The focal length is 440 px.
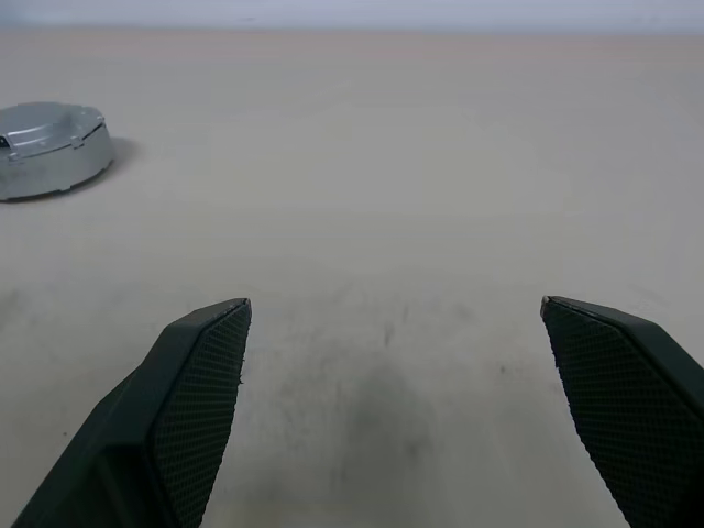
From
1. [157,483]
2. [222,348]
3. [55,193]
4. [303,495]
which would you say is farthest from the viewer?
[55,193]

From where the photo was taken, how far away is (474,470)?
0.128m

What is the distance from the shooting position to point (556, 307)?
0.318 ft

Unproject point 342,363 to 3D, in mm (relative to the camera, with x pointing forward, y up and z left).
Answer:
(162, -37, 1)

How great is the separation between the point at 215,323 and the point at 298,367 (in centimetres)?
8.4

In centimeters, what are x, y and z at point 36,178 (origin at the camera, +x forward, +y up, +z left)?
(25.0, 5.0, 18.0)

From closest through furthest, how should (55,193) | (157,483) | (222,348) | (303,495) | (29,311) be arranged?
(157,483) < (222,348) < (303,495) < (29,311) < (55,193)

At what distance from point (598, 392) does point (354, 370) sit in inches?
3.62

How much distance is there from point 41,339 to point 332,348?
0.116 m

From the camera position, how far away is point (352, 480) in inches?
5.04

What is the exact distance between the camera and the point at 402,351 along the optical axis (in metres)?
0.166

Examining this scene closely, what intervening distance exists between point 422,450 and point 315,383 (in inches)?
1.72

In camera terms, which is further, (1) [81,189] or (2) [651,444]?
(1) [81,189]

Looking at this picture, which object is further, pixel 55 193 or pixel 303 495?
pixel 55 193

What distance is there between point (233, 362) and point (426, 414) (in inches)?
3.14

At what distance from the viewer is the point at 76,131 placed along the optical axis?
261 millimetres

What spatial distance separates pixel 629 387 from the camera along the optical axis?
72mm

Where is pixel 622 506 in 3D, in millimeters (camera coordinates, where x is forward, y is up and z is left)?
(74, -42, -47)

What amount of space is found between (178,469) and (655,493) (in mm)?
73

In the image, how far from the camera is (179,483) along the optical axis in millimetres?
64

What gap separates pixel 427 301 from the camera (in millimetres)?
186

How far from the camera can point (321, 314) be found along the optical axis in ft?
0.596
